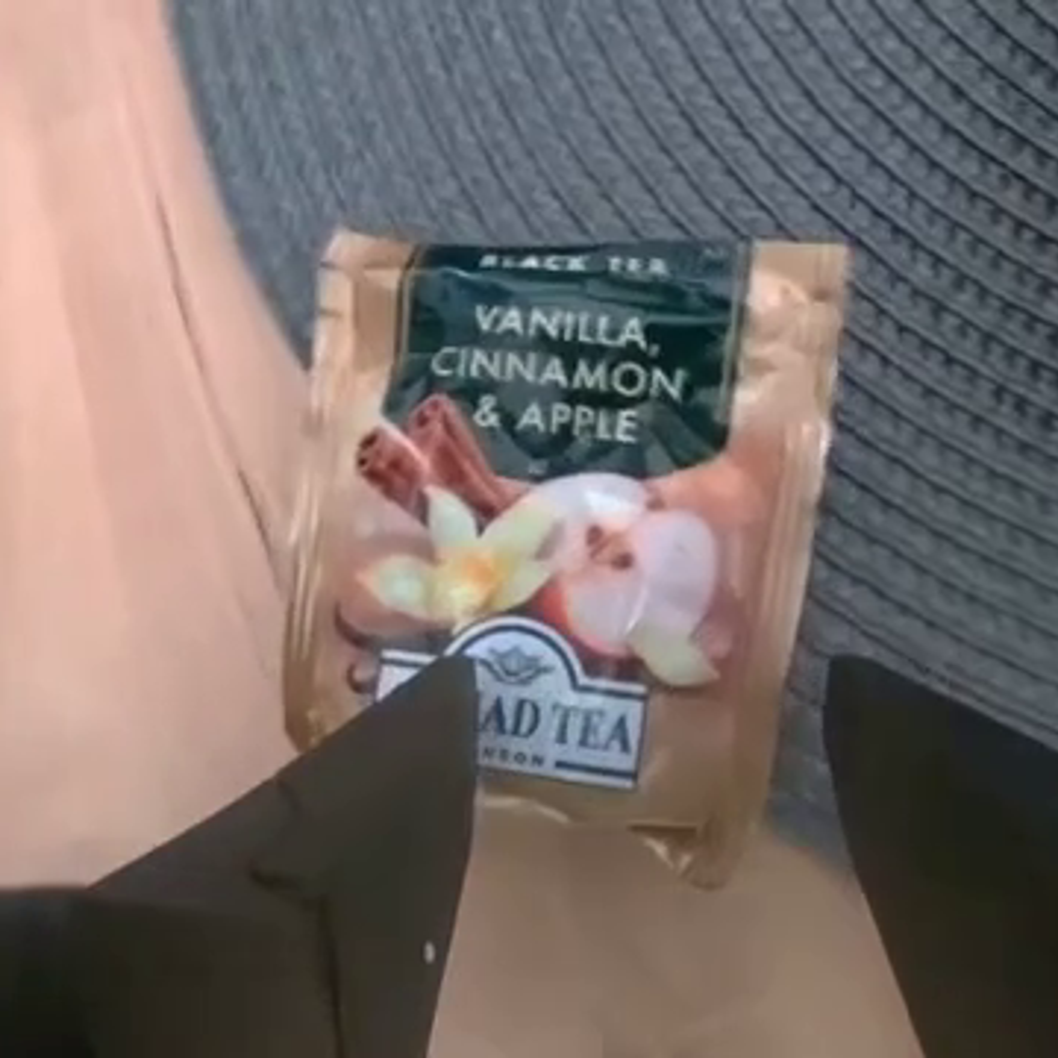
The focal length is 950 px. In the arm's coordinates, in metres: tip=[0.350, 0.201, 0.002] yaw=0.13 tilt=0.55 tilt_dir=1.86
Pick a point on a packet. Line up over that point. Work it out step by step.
Packet: pixel (562, 471)
Going straight down, the gripper lands at: (663, 695)
Error right in the image ≈ -0.012 m
Error up in the image ≈ 0.026 m
Image right, in the arm's axes = (cos(yaw), sin(yaw)) = (cos(0.13), sin(0.13)) = (0.992, 0.130)
Image up, in the arm's axes = (-sin(yaw), cos(yaw)) = (-0.130, 0.992)
Move = error right * image right + error up * image up = -0.012 * (0.992, 0.130) + 0.026 * (-0.130, 0.992) = (-0.015, 0.024) m
Target = tip + move = (0.350, 0.201) + (-0.015, 0.024) = (0.335, 0.225) m
Distance to move = sqrt((-0.015)^2 + 0.024^2) = 0.028 m
Lined up before moving (within 0.02 m)? 0.028 >= 0.02, so no
